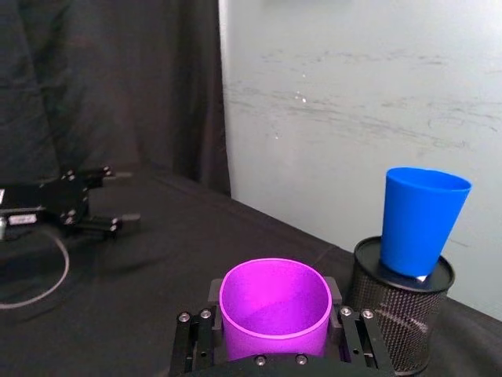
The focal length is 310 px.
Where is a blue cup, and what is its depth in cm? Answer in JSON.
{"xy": [424, 199], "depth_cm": 23.1}
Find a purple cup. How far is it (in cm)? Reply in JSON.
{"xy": [274, 298], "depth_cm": 16.9}
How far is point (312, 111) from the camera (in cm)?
78.2
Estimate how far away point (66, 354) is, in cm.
28.5
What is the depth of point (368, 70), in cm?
65.3
